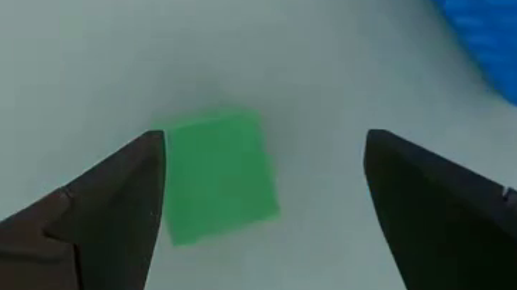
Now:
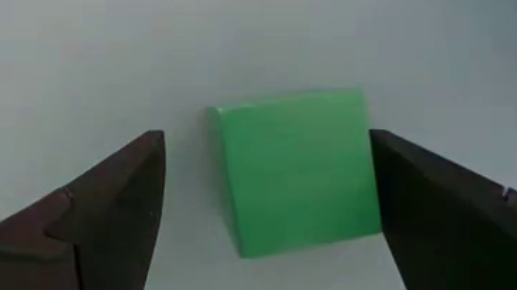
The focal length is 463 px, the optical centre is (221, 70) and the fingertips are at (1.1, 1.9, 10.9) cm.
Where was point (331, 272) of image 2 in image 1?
[243, 253]
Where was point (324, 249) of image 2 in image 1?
[235, 234]
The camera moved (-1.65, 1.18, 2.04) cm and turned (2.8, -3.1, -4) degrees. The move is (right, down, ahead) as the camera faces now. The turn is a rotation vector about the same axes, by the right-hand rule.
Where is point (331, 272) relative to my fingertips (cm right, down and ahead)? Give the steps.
Match in image 1: (243, 253)
Lens distortion: small
Without the rotation = (243, 253) rotated by (-2.8, 3.1, 4) degrees = (255, 282)
Disparity in x = 255 - 331 = -76 px
Pixels from centre = 255 - 221 = 34 px
Depth = (focal length · move right - pixels from centre · move ahead) / disparity = (463 · (-1.65) - 34 · 2.04) / (-76) = (-763.95 - 69.36) / (-76) = -833.31 / (-76) = 11.0 cm
Right of the camera = (x - centre x) · depth / focal length = (331 - 221) · 11.0 / 463 = 2.6 cm
Down from the camera = (y - centre y) · depth / focal length = (272 - 70) · 11.0 / 463 = 4.8 cm
Offset = (right, down, depth) - fingertips = (2.6, 4.8, 11.0) - (1.1, 1.9, 10.9) = (1.5, 2.9, 0.1) cm
Between the fingers? no
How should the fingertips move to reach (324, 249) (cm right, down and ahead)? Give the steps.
Match in image 1: (235, 234)
Lens distortion: small
Without the rotation = (235, 234) rotated by (-2.8, 3.1, 4) degrees = (248, 262)
Disparity in x = 248 - 324 = -76 px
Pixels from centre = 248 - 221 = 27 px
Depth = (focal length · move right - pixels from centre · move ahead) / disparity = (463 · (-1.65) - 27 · 2.04) / (-76) = (-763.95 - 55.08) / (-76) = -819.03 / (-76) = 10.8 cm
Right of the camera = (x - centre x) · depth / focal length = (324 - 221) · 10.8 / 463 = 2.4 cm
Down from the camera = (y - centre y) · depth / focal length = (249 - 70) · 10.8 / 463 = 4.2 cm
Offset = (right, down, depth) - fingertips = (2.4, 4.2, 10.8) - (1.1, 1.9, 10.9) = (1.3, 2.3, -0.1) cm
Between the fingers? no
